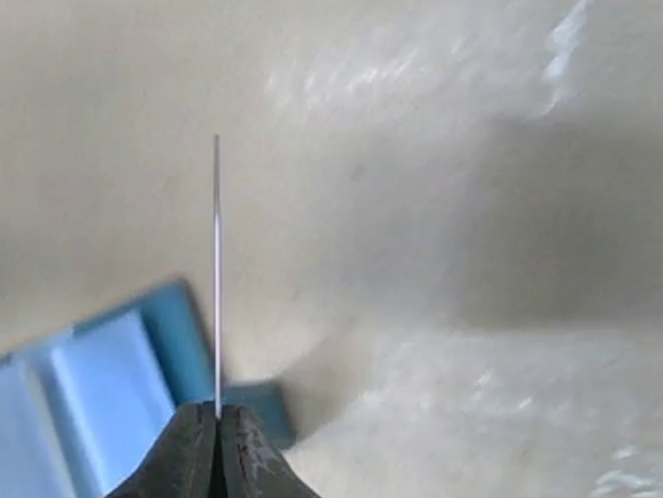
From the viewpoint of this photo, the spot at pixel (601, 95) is two hundred five millimetres away.
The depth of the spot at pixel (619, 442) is two hundred sixteen millimetres.
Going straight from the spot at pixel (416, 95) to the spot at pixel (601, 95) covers forty-five millimetres.
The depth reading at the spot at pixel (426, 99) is two hundred twenty-six millimetres.
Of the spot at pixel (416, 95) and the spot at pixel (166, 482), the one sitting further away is the spot at pixel (416, 95).
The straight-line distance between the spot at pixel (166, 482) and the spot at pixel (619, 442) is one hundred forty-seven millimetres.
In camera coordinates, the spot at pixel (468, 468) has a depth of two hundred thirty-eight millimetres.
